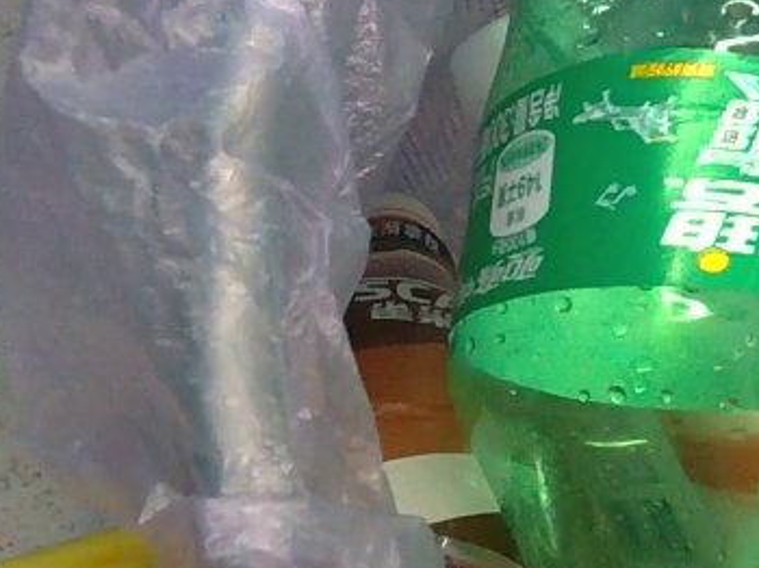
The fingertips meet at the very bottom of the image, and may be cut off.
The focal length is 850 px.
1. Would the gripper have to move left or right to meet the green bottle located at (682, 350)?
Right for the green bottle located at (682, 350).
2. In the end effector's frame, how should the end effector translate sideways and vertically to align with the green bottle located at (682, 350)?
It's 1.8 cm right and 2.1 cm up in the gripper's frame.
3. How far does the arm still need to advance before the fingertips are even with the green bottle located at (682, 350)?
Close to 1.2 cm.
